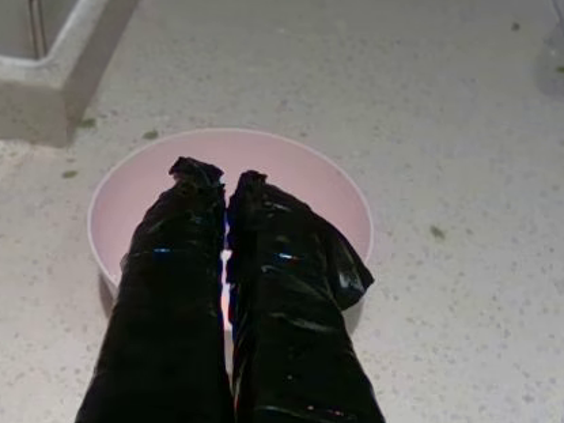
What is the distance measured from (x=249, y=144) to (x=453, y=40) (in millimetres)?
214

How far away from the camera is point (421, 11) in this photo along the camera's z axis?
2.029ft

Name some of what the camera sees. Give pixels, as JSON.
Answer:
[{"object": "bowl", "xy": [306, 184]}]

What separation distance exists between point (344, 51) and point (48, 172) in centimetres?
20.9

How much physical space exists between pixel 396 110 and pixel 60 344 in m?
0.247

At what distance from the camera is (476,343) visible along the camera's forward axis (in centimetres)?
42.0

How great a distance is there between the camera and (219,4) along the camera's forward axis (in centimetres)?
61.2

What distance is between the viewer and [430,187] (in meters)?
0.493

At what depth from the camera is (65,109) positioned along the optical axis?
475 mm

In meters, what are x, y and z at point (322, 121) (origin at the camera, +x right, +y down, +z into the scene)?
(0.021, -0.050, 0.527)

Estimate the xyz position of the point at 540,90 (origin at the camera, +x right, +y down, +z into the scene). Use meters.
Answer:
(0.146, -0.069, 0.561)

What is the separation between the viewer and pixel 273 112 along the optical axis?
53.0cm

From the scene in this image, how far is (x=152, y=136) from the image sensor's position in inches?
19.79

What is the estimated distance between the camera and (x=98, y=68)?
0.527m

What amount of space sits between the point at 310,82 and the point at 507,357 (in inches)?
8.41
